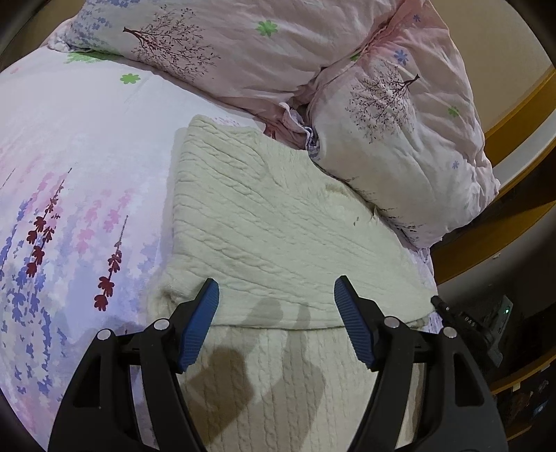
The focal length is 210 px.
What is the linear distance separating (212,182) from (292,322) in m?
0.118

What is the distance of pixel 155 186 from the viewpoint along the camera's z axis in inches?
5.33

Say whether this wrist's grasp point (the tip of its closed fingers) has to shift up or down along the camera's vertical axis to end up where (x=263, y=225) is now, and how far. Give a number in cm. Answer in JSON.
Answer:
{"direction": "up", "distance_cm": 3.6}

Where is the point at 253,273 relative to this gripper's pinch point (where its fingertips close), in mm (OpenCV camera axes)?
(-15, -3, 9)

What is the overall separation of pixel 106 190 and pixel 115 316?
0.264 ft

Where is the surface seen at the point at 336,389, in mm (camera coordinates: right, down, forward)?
(49, 134, 133)

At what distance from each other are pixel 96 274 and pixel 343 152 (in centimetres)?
31.8

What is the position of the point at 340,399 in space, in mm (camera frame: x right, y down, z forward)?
(53, 144, 129)

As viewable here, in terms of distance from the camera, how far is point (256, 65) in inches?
7.84

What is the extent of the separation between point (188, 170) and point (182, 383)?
0.455 ft

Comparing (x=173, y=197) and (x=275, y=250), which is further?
(x=275, y=250)

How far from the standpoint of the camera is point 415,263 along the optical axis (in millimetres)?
485

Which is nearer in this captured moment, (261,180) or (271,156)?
(261,180)

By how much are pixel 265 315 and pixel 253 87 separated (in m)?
0.252

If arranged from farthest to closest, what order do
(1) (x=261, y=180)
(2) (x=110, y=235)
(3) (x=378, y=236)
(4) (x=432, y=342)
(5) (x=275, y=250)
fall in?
(3) (x=378, y=236), (1) (x=261, y=180), (5) (x=275, y=250), (2) (x=110, y=235), (4) (x=432, y=342)

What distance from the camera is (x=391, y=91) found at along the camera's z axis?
0.228 metres

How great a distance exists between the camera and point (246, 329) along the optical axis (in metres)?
0.120

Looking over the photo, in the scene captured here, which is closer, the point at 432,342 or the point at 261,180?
the point at 432,342

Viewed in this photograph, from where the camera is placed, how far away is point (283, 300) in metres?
0.145

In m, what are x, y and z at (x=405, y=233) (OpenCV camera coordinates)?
(0.332, 0.018, 0.483)

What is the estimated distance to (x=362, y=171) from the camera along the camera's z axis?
312mm

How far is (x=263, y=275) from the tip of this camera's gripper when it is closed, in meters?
0.016

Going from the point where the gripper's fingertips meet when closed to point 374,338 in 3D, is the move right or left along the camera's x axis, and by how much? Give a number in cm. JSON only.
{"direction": "right", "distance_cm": 3.8}

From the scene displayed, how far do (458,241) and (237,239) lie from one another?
1.891 m

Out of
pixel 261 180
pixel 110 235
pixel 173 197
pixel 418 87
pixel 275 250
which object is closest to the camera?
pixel 110 235

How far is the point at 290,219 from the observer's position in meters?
0.196

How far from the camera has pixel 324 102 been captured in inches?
10.65
